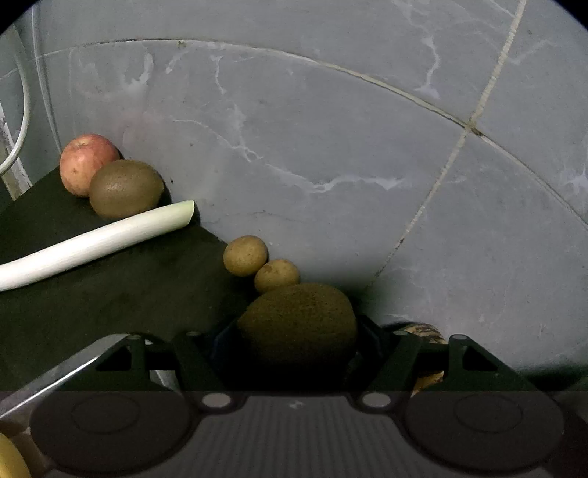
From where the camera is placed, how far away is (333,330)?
12.4 centimetres

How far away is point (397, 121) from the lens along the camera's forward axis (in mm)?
86

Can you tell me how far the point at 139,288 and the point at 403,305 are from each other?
17.6 centimetres

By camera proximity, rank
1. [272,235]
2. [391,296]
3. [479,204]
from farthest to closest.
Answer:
[272,235] → [391,296] → [479,204]

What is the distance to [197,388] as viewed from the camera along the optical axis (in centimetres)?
6.6

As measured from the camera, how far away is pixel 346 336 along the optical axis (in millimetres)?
125

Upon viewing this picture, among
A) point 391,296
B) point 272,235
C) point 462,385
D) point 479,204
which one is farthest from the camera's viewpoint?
point 272,235

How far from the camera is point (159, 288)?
0.571 ft

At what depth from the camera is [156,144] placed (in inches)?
6.99

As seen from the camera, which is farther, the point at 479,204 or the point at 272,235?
the point at 272,235

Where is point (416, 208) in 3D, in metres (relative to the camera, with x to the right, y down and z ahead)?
(0.050, -0.020, 0.106)

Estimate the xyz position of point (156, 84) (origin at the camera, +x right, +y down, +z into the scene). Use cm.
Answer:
(-9.1, -11.1, 13.4)

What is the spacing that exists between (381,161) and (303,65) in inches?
1.98

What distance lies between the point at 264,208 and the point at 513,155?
0.133 meters

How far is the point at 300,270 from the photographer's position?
18.2cm

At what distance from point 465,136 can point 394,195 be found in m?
0.041

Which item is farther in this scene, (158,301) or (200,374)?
(158,301)

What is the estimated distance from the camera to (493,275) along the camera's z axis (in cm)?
10.2

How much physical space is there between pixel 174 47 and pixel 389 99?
4.71 inches

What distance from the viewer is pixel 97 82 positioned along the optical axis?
163mm

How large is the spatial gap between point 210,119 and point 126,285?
12.9cm

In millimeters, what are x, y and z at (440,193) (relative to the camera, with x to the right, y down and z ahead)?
(57, -25, 96)

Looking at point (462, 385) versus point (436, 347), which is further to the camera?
point (436, 347)
